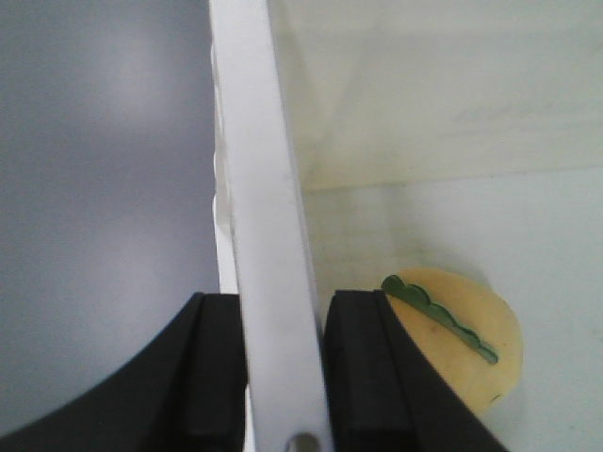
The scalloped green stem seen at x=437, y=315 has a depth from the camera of 243 millimeters.
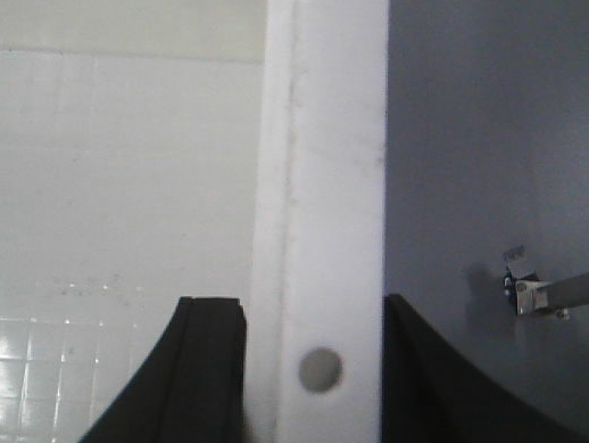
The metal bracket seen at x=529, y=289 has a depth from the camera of 1170 millimeters.
